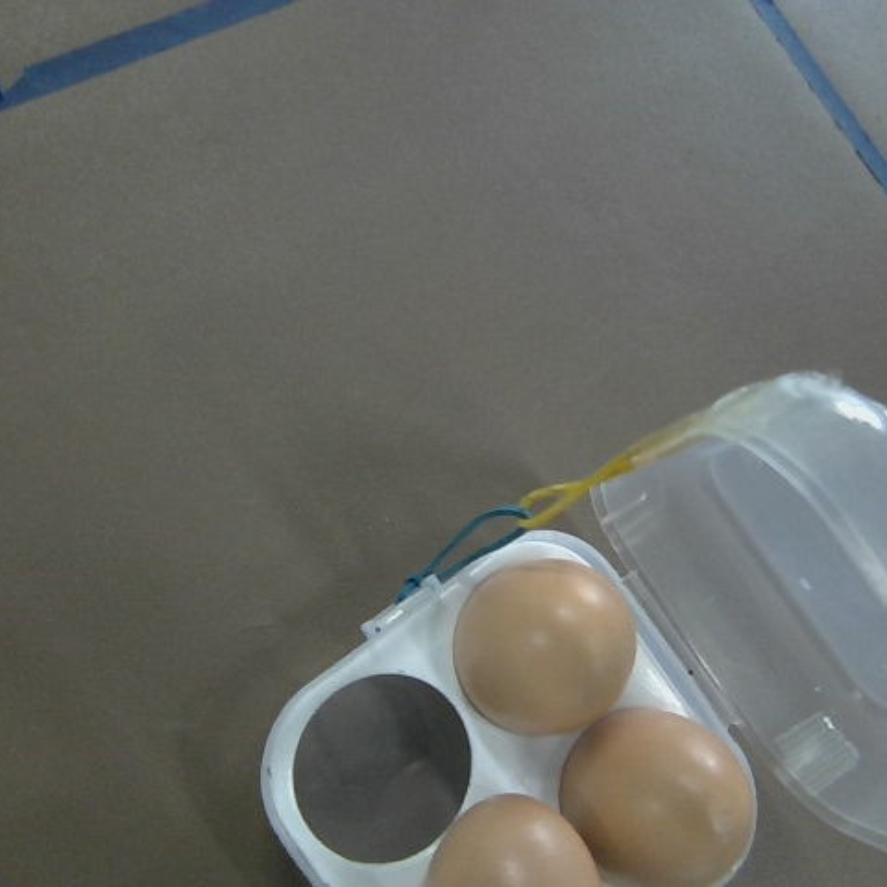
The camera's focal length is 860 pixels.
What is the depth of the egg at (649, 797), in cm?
20.4
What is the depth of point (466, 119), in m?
0.284
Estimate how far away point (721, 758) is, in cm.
20.4
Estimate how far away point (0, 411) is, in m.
0.222
